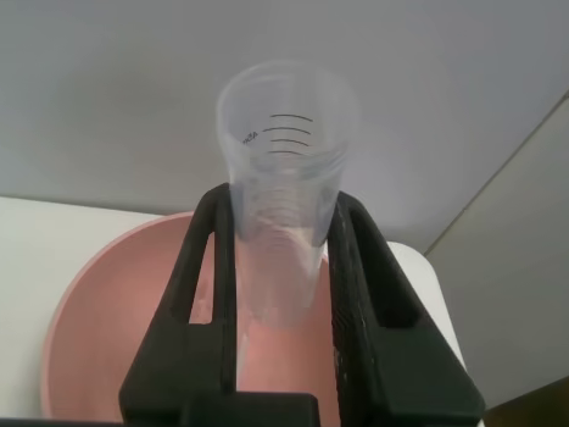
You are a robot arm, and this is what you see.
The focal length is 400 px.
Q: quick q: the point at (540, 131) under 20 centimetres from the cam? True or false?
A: False.
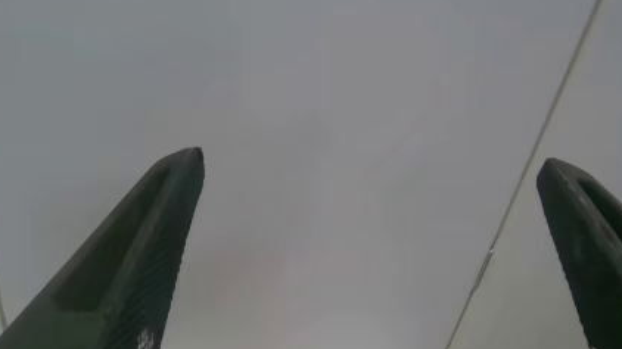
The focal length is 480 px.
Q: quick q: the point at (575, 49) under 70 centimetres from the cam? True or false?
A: True.
